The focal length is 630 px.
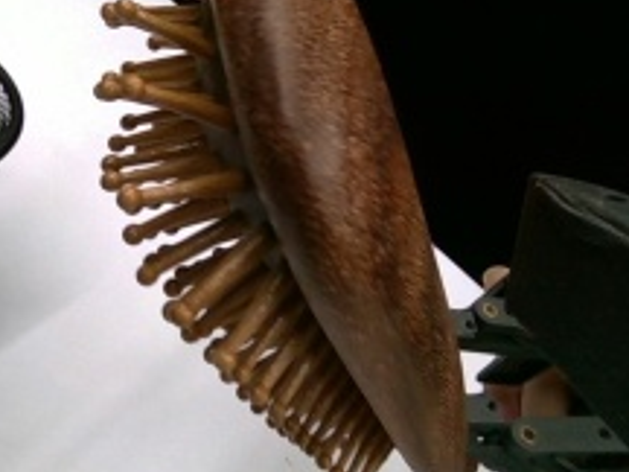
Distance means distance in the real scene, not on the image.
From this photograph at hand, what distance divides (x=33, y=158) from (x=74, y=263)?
7.8cm

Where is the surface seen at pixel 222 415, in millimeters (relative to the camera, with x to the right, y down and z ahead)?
(-49, 95, 337)

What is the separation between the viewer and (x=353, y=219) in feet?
0.306

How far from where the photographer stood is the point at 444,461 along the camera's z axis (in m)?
0.126

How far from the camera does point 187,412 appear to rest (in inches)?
12.77

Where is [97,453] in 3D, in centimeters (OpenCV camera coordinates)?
(-9.9, 10.0, 28.2)

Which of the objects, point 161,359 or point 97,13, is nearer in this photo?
point 161,359

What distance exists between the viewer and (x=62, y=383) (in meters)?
0.290

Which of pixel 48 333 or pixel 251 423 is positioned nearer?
pixel 48 333

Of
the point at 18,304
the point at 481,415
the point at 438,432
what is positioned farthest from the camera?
the point at 18,304

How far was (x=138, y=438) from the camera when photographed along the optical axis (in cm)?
29.9

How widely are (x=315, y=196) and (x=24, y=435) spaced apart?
23.5 cm

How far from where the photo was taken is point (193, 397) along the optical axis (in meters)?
0.332

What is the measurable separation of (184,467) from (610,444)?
189 millimetres

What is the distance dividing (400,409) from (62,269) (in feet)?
0.876

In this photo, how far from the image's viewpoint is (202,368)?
34.7cm

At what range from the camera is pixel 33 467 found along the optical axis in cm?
26.0

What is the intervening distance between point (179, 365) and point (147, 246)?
78 millimetres

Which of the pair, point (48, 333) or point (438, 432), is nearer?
point (438, 432)

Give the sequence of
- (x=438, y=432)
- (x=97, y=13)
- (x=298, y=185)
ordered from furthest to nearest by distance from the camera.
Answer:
(x=97, y=13), (x=438, y=432), (x=298, y=185)

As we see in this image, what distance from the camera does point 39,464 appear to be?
0.263 meters

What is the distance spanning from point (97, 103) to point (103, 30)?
93 mm

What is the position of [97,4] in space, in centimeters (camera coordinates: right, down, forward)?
(-18.2, -19.6, 50.1)
